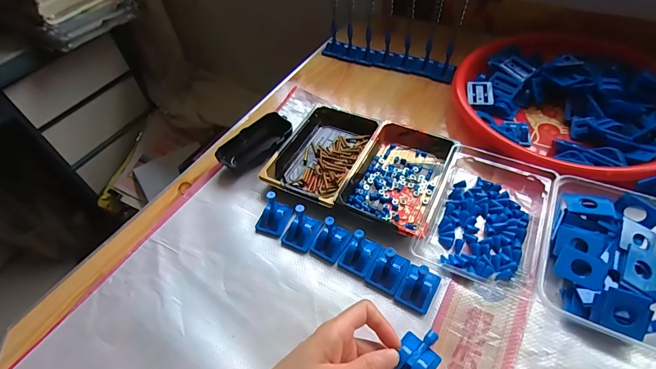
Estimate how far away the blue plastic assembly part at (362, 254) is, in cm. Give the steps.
Endpoints: (363, 231), (342, 268)
Physical span ≈ 4.5 cm
Span in the image = √((363 − 342)² + (268 − 231)²) = 43 px
Focal length ≈ 360 px
Distance from the camera = focal length × physical span ÷ span in the image = 360 × 4.5 ÷ 43 = 37.7 cm
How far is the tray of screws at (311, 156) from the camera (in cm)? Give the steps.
Endpoints: (343, 110), (294, 194)
Physical span ≈ 13.3 cm
Span in the image = √((343 − 294)² + (194 − 110)²) = 97 px
Distance from the camera = focal length × physical span ÷ span in the image = 360 × 13.3 ÷ 97 = 49.4 cm
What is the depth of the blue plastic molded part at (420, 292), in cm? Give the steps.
Endpoints: (428, 267), (407, 307)
Physical span ≈ 4.5 cm
Span in the image = √((428 − 407)² + (307 − 267)²) = 45 px
Distance from the camera = focal length × physical span ÷ span in the image = 360 × 4.5 ÷ 45 = 36.0 cm
